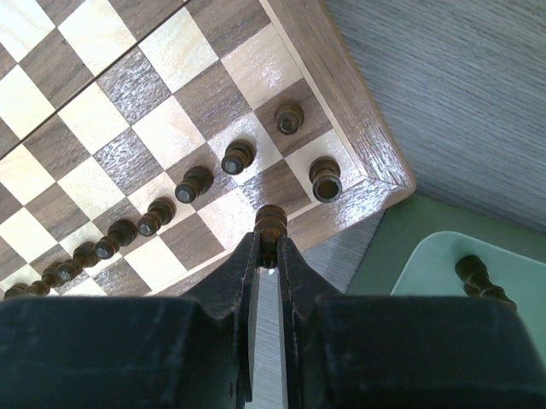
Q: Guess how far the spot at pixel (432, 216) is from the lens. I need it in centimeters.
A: I'd say 17.0 centimeters.
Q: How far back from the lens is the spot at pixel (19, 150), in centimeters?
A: Around 19.0 centimeters.
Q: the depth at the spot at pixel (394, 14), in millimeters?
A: About 173 millimeters.
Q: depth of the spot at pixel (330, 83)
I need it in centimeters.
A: Looks like 16.4 centimeters.
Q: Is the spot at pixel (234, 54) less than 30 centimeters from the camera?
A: yes
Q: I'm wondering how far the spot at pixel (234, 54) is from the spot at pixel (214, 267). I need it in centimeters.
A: Close to 12.4 centimeters.
